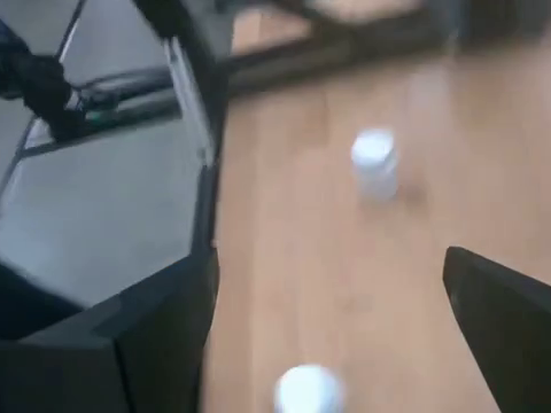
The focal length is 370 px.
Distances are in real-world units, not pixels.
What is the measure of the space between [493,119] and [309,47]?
0.249 meters

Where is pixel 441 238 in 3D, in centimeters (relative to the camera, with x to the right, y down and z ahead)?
(15.5, 2.9, 33.8)

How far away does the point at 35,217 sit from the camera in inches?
55.12

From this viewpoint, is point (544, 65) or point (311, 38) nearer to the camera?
point (544, 65)

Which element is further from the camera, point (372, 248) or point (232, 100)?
point (232, 100)

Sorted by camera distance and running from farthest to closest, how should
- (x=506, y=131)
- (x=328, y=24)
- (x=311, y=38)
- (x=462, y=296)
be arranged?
(x=311, y=38)
(x=328, y=24)
(x=506, y=131)
(x=462, y=296)

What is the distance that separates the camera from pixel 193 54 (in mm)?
462

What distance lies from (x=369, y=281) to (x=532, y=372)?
27.8 centimetres

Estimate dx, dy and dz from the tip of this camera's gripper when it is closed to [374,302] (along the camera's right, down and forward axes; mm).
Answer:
(72, 69, 225)

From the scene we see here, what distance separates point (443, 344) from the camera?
0.979ft

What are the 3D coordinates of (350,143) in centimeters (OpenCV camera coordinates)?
(8.6, -7.1, 42.0)

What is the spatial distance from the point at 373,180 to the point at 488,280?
278mm

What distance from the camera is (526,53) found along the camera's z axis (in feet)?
1.285

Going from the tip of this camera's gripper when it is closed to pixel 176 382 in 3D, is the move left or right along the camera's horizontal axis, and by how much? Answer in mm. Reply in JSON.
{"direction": "left", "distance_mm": 39}

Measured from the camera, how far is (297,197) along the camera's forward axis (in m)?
0.411

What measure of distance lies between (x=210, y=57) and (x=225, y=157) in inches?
5.24

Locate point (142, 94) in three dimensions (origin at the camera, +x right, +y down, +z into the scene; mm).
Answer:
(-194, -165, 561)

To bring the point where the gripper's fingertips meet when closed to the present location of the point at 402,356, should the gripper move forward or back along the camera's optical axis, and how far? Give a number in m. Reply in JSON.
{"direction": "forward", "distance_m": 0.197}

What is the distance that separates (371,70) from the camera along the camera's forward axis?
1.505 ft

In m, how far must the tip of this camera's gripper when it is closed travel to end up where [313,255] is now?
0.269

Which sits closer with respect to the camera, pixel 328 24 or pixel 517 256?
pixel 517 256

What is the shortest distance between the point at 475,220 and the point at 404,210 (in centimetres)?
6.5

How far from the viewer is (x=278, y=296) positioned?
0.368 meters

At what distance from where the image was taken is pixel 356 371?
31.3cm

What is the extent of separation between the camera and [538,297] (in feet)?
0.227

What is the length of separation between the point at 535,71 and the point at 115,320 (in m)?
0.468

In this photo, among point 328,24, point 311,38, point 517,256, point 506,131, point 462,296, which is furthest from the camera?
point 311,38
